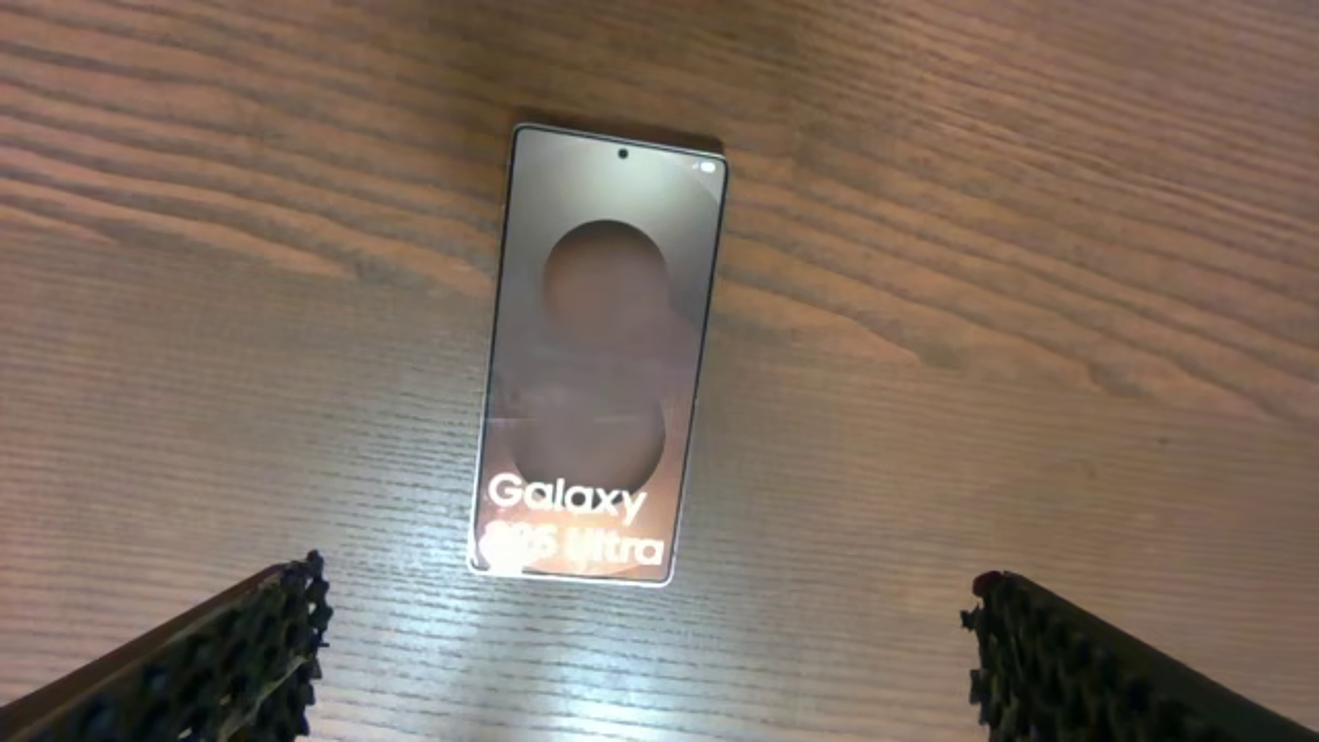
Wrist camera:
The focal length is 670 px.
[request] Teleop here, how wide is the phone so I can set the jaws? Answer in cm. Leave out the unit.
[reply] 7.5
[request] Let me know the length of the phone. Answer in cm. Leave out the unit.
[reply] 16.0
